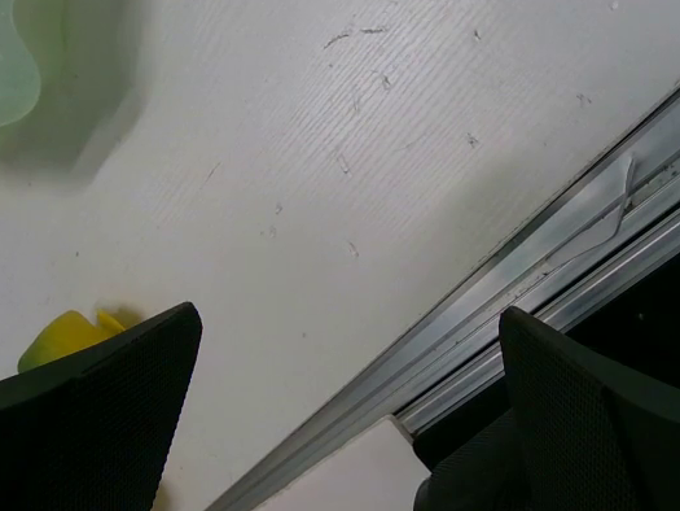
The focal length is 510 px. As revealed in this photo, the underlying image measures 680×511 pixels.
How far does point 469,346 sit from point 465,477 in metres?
0.128

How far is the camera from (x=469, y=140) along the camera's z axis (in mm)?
255

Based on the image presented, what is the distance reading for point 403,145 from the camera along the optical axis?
10.62 inches

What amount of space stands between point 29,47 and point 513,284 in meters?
0.294

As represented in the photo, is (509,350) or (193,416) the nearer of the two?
(509,350)

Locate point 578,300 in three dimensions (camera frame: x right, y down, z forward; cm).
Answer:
(12.1, 2.3, 25.0)

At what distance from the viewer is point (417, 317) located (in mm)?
288

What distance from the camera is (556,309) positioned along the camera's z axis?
257 millimetres

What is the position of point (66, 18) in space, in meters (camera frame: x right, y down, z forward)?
(-0.180, -0.156, 0.343)

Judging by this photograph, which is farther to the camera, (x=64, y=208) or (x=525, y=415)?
(x=64, y=208)

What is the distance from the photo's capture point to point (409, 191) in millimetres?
274

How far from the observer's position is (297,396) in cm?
33.5

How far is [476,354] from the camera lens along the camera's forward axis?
28.3cm

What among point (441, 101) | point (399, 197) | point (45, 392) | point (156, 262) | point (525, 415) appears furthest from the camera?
point (156, 262)

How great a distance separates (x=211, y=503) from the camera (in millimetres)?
392

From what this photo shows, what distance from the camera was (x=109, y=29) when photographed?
0.331 m

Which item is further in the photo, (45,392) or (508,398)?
(508,398)

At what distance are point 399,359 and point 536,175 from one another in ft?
0.431

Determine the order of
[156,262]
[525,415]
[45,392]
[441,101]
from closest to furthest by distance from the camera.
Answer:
[45,392] → [525,415] → [441,101] → [156,262]

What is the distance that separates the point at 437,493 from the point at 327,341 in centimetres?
15.5

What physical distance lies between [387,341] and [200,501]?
218 millimetres

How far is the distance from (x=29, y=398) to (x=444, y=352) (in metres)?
0.237

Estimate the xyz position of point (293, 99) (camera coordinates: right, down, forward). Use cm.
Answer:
(-2.6, -8.8, 29.0)
